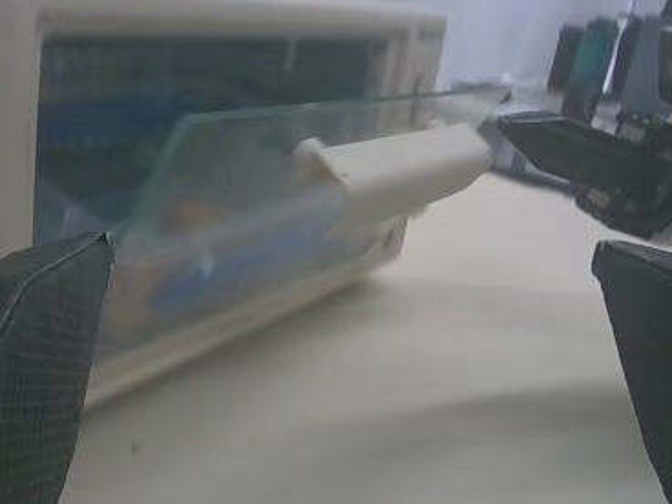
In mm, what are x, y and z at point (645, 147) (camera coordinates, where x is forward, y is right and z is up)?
(350, 149, 51)

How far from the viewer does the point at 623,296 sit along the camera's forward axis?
0.095 m

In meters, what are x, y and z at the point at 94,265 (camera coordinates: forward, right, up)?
(0.093, -0.032, -0.002)

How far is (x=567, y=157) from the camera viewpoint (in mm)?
365

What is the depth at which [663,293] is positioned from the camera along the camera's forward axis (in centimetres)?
8.5

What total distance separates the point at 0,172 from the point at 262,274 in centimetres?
15.9

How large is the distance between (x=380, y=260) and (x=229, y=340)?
12.0 cm

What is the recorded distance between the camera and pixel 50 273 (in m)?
0.078

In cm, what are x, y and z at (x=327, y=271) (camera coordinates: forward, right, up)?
(39.7, -0.5, -1.0)

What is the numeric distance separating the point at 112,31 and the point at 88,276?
15.6 cm

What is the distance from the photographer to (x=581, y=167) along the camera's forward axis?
0.362 m

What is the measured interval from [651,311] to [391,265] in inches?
16.66

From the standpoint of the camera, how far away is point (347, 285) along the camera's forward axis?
0.466 metres

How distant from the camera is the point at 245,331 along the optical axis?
13.93 inches

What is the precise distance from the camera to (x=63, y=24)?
20.5cm

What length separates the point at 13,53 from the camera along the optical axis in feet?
0.621
